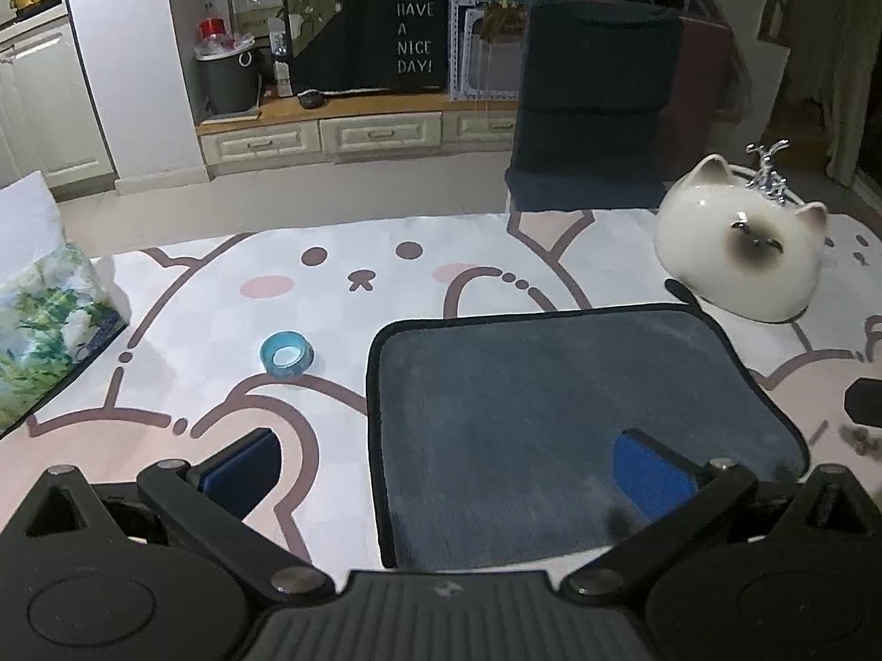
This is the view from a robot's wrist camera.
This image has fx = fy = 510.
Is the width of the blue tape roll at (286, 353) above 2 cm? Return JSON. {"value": true}
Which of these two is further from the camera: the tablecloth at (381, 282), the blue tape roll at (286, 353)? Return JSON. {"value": "tablecloth"}
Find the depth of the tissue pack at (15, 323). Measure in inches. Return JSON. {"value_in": 11.9}
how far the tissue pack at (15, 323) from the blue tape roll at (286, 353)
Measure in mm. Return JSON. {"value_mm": 242}
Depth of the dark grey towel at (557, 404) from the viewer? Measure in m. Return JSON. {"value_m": 0.346}
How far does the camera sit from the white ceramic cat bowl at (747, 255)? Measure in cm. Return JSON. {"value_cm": 38.4}
